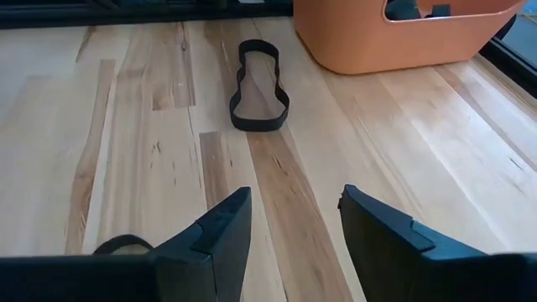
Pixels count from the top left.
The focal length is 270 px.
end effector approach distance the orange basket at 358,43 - 218 millimeters
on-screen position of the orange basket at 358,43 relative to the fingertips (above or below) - above
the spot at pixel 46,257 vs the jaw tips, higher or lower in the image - lower
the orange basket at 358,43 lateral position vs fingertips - 80 millimeters right
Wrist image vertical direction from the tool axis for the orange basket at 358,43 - up
